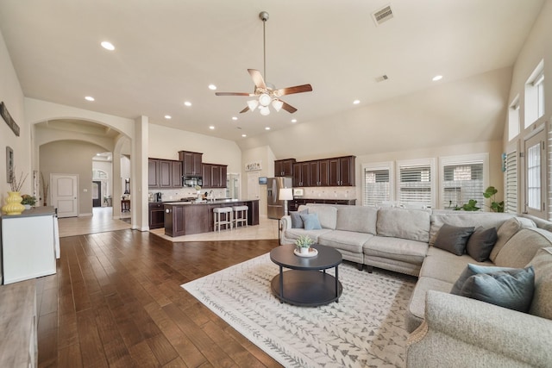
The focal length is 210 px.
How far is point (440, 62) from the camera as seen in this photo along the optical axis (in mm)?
3578

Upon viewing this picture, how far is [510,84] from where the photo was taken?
13.0 feet

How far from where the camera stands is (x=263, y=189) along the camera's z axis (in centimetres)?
926

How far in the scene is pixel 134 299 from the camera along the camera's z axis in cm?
245

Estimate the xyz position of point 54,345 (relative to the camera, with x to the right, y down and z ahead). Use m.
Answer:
(-1.85, 1.35, 1.75)

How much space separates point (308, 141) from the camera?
299 inches

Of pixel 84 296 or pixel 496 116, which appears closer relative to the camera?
pixel 84 296

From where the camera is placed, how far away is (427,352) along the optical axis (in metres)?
1.15

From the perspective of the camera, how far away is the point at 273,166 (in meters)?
9.13

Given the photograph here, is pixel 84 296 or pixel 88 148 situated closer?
pixel 84 296

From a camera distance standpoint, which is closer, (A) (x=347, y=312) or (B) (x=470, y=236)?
(A) (x=347, y=312)

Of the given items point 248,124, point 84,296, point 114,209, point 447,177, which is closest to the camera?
point 84,296

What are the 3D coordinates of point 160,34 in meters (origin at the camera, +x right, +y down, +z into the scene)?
(-1.58, -2.05, 2.88)

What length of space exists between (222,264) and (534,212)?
14.8ft

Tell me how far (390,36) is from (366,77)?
116 cm

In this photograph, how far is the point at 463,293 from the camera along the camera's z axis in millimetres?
1234

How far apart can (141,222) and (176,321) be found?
5273mm

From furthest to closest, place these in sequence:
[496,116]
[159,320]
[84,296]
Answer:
1. [496,116]
2. [84,296]
3. [159,320]

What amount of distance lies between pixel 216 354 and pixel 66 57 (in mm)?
4842

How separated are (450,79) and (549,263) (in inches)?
172

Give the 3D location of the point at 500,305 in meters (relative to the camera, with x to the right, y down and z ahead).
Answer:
(1.20, 0.65, 1.12)

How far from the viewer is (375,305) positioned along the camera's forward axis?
7.52 feet

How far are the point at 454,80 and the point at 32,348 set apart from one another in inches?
264
